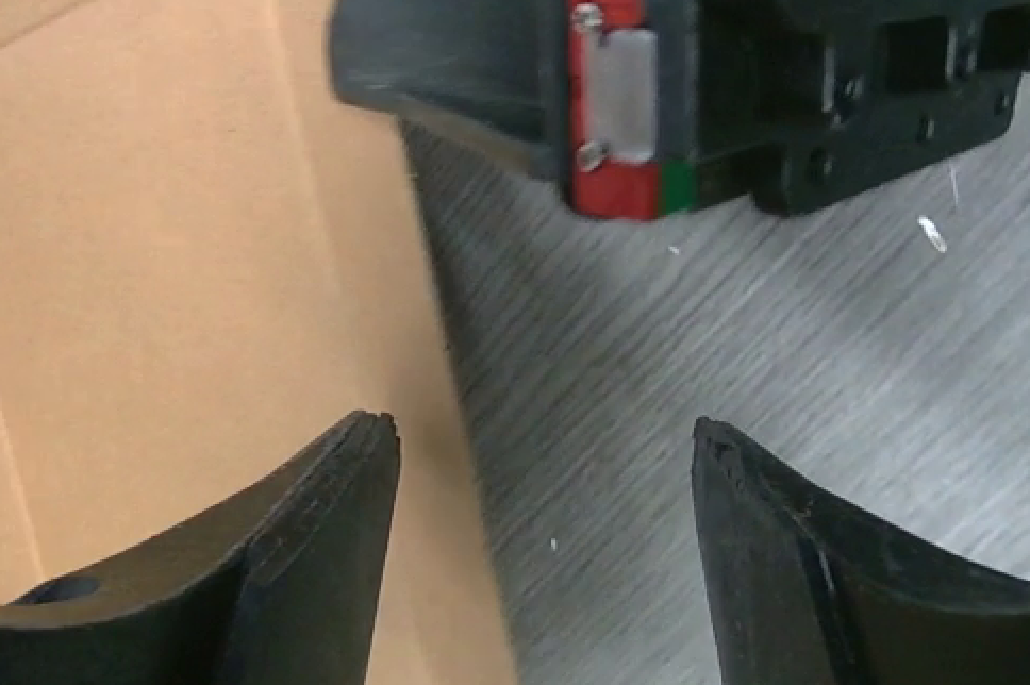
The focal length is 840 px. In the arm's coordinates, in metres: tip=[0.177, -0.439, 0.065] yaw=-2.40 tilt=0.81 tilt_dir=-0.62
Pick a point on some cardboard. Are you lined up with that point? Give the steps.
Cardboard: at (156, 260)
Going straight down, the gripper lands at: (588, 399)
Error right in the image ~ -0.112 m
Error up in the image ~ 0.033 m
Image right, in the arm's axes = (cos(yaw), sin(yaw)) = (cos(-2.40), sin(-2.40)) = (-0.737, -0.675)
Image up, in the arm's axes = (-sin(yaw), cos(yaw)) = (0.675, -0.737)
Move = error right * image right + error up * image up = -0.112 * (-0.737, -0.675) + 0.033 * (0.675, -0.737) = (0.105, 0.051) m
New position = tip + move = (0.177, -0.439) + (0.105, 0.051) = (0.282, -0.388) m
Distance to move = sqrt(0.105**2 + 0.051**2) = 0.117 m
Lined up (within 0.02 m)? 0.117 >= 0.02, so no
